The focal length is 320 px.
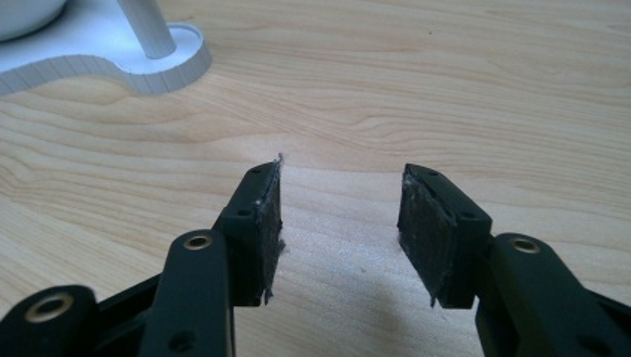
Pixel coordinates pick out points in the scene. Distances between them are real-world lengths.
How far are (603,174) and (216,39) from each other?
0.811 ft

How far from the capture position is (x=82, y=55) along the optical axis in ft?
0.70

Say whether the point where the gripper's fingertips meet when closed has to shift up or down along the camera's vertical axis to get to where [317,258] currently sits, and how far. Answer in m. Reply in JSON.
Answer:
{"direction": "down", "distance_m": 0.027}

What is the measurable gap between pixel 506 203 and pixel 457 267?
8.8 cm

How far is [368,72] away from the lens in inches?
8.03

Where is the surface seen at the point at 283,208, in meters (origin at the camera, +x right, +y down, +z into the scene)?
(-0.014, 0.014, 0.149)

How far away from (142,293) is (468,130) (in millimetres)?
164

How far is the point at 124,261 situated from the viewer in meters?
0.14

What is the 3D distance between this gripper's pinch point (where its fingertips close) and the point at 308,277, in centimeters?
3.9

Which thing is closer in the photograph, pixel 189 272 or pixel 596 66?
pixel 189 272

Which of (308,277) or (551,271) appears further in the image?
(308,277)

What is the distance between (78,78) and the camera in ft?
0.72

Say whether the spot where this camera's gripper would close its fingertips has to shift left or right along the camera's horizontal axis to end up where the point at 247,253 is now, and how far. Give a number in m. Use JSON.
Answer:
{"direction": "left", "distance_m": 0.024}

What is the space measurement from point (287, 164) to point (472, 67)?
13.3cm

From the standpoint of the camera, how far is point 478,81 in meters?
0.19

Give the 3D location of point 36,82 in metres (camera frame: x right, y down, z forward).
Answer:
(-0.188, -0.065, 0.217)

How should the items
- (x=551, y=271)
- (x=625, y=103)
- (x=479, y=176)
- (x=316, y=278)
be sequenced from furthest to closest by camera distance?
(x=625, y=103) > (x=479, y=176) > (x=316, y=278) > (x=551, y=271)

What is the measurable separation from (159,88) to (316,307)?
0.538 feet

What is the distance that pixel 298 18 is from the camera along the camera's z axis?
24.8 centimetres

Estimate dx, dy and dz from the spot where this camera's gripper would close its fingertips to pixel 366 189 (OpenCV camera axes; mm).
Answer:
(16, -1, 40)

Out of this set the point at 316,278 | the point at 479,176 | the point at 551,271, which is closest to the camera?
the point at 551,271

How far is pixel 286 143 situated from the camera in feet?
0.57

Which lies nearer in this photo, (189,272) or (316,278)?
(189,272)

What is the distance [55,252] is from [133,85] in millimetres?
110

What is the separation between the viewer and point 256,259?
0.248 feet

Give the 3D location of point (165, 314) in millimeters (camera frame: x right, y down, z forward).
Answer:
(-24, 22, 51)

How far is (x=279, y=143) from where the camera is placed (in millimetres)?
173
